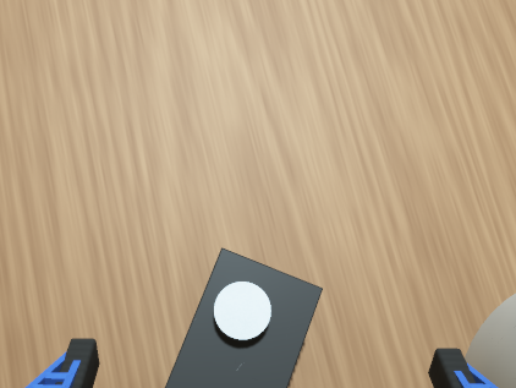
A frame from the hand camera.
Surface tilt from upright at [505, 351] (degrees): 4°
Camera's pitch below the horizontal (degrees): 75°
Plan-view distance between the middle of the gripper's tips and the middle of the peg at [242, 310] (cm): 1.3cm
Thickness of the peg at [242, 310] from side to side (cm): 2.0cm
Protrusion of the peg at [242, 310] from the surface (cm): 0.6cm
